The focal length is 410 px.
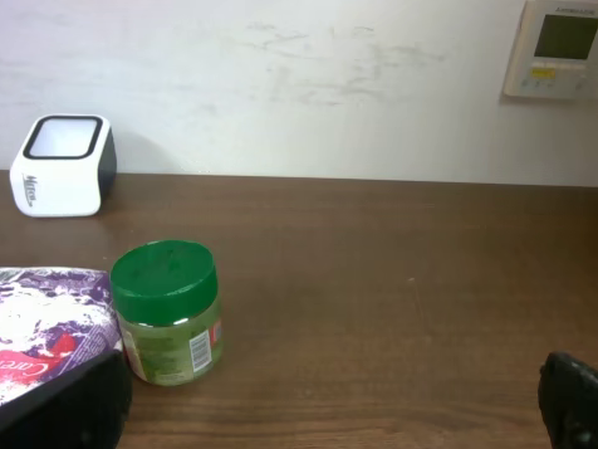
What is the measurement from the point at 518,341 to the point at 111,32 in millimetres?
586

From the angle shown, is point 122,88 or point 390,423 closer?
point 390,423

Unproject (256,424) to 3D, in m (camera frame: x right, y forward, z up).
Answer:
(-0.027, 0.269, -0.131)

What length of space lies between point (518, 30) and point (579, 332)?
42.2 cm

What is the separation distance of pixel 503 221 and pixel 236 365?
414 mm

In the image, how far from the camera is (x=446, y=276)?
0.42 metres

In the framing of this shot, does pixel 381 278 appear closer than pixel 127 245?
Yes

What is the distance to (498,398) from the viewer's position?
28.8cm

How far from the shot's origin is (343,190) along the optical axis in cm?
60.4

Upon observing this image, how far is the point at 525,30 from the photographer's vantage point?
0.54 meters

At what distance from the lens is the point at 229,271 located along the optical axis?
417 millimetres

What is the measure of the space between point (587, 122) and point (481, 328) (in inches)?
18.55

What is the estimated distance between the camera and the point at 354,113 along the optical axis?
59.4cm

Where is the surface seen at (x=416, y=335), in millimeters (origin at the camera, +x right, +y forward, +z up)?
(102, 343, -95)

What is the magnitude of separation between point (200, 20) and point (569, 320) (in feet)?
1.79

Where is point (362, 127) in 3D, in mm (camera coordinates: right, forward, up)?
(96, 605, 145)

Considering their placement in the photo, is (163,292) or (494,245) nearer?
(163,292)

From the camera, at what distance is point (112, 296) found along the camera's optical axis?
0.965ft

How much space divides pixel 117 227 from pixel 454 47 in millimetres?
500

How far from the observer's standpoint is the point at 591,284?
0.42 metres

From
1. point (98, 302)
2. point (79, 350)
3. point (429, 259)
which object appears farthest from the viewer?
point (429, 259)

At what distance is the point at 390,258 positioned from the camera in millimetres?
448

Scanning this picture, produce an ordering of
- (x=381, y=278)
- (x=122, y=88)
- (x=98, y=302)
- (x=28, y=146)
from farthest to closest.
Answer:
1. (x=122, y=88)
2. (x=28, y=146)
3. (x=381, y=278)
4. (x=98, y=302)
